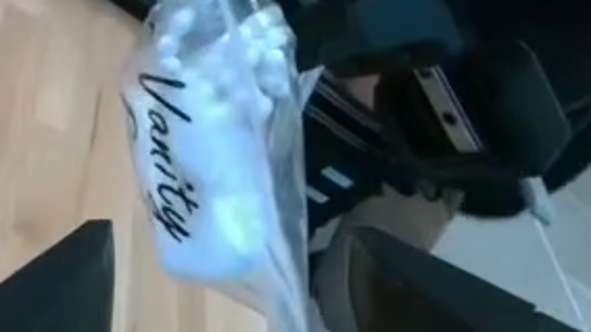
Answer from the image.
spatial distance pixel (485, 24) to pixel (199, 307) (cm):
32.8
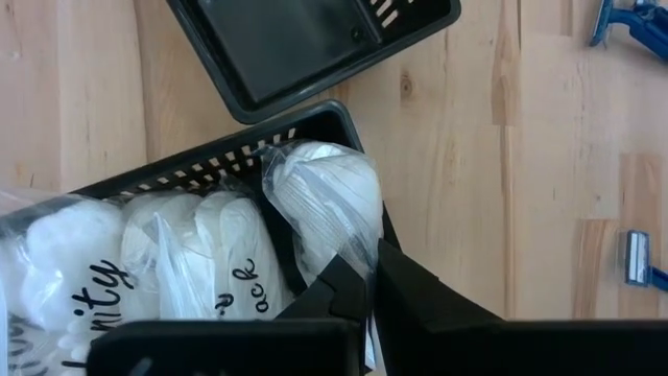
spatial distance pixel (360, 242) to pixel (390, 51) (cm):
9.2
